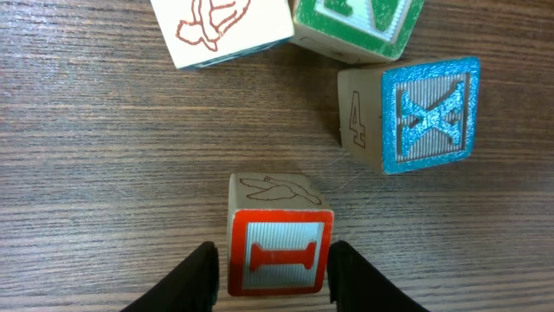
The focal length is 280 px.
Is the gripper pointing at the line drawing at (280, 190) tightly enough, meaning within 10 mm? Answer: no
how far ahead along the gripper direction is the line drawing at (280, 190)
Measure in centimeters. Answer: 0.8 cm
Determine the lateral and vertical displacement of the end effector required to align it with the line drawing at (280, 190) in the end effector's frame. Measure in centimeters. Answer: right: 0.2 cm, up: 2.1 cm
